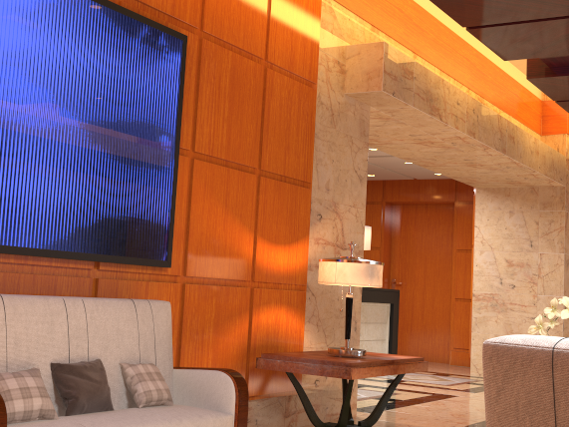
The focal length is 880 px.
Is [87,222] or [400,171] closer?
[87,222]

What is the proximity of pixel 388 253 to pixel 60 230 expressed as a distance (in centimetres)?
1143

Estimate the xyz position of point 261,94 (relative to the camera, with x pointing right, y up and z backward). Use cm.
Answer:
(-17, 86, -634)

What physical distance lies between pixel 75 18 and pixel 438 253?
1137 centimetres

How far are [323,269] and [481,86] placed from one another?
5246mm

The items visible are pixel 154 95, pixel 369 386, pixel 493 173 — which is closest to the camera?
pixel 154 95

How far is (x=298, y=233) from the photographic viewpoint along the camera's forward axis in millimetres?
6798

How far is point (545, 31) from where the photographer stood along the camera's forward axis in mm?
7302

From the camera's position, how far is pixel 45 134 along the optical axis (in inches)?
176

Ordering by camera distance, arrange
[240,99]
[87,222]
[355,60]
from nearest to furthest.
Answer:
[87,222], [240,99], [355,60]

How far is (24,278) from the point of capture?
4.44 m

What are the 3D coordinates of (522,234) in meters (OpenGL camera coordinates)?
(3.42, -0.30, -12.85)

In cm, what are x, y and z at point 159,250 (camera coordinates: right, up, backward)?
(-75, -22, -528)

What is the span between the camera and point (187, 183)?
5596 millimetres

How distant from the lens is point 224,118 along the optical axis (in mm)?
5943

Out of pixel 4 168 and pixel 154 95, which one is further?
pixel 154 95

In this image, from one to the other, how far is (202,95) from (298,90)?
4.12 ft

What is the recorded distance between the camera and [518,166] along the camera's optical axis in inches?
433

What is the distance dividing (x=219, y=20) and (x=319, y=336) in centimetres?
272

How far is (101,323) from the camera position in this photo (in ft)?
14.8

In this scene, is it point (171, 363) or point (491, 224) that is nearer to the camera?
point (171, 363)

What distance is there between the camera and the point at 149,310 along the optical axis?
16.0 ft

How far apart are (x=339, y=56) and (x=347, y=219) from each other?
4.58ft
